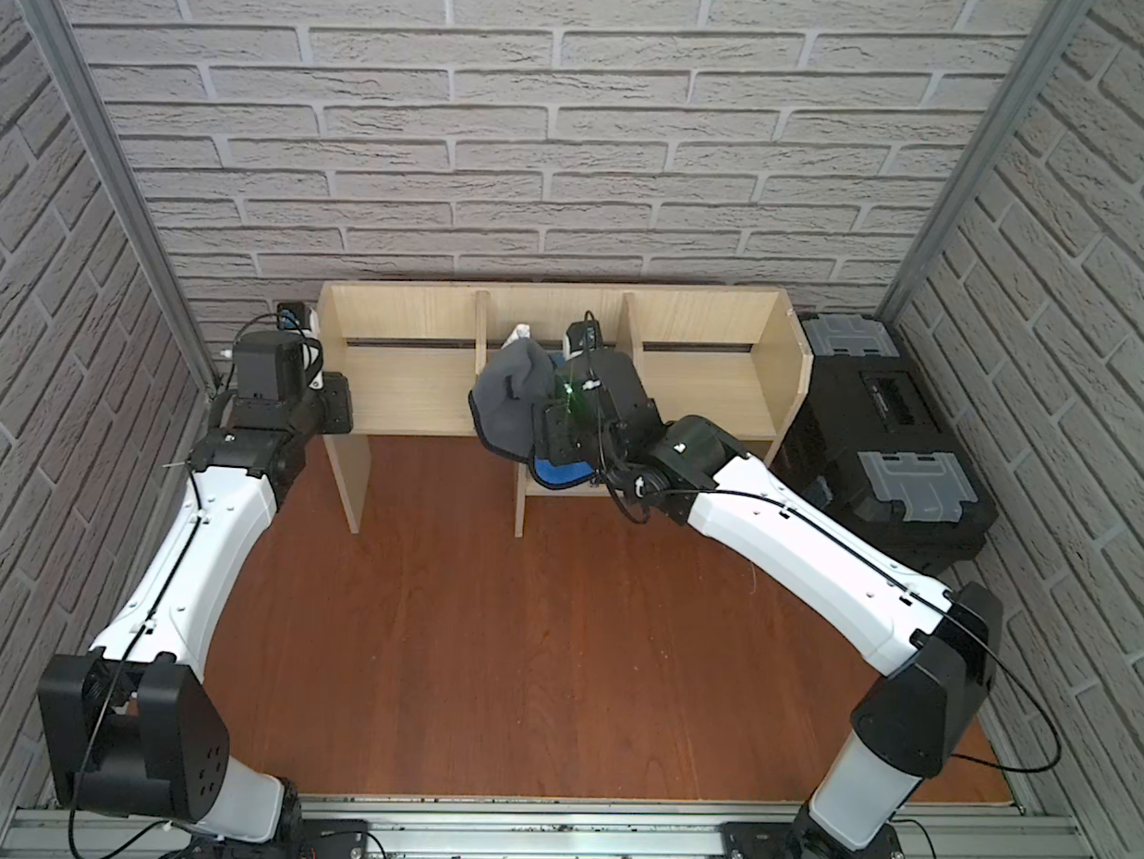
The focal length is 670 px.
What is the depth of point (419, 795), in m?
0.817
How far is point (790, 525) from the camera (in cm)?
50.2
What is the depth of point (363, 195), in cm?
99.0
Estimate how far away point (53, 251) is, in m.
0.829
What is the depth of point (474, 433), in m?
0.798
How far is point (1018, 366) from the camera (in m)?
0.864
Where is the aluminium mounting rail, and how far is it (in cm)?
(66, 857), 40.4 cm
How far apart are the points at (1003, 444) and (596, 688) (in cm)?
63.1
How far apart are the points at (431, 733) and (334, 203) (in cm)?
76.0
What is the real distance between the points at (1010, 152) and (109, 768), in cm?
120.4
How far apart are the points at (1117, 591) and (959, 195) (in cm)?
56.1
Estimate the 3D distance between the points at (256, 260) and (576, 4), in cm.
60.0
